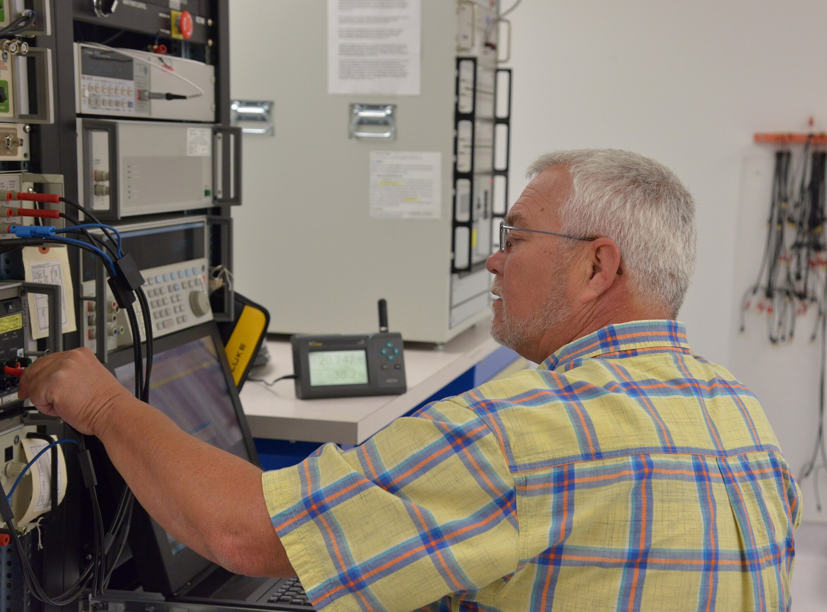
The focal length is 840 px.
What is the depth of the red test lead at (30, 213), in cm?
111.8
